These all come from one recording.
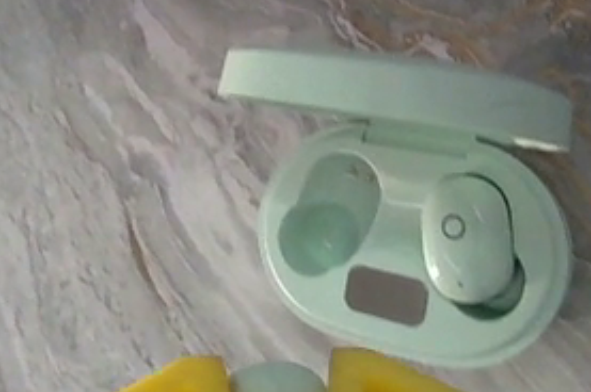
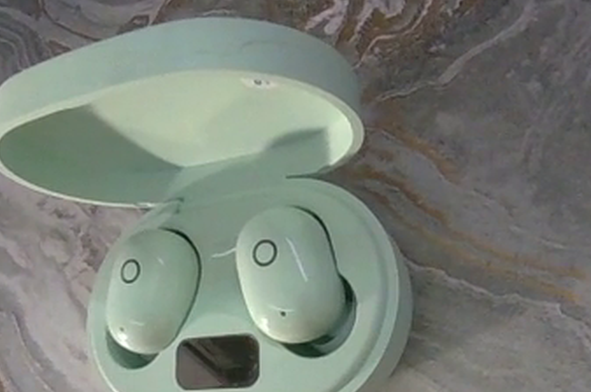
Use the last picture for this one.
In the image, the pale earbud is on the left.
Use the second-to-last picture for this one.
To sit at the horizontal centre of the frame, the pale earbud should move left.
